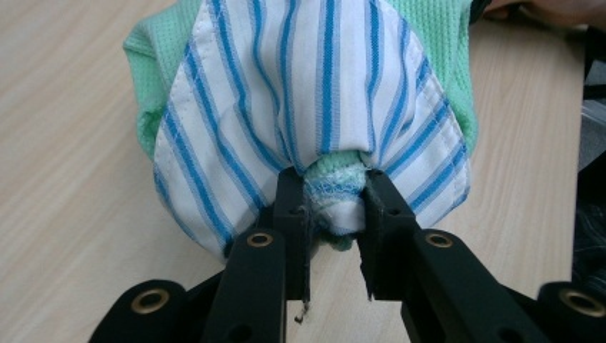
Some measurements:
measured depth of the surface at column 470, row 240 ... 19.7 cm
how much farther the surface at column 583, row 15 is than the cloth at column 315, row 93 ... 17.2 cm
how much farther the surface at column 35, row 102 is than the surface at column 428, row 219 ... 7.9 cm
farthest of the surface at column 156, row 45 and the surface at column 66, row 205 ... the surface at column 66, row 205
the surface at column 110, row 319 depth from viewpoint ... 5.3 cm
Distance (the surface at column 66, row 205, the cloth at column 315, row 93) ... 16.1 cm
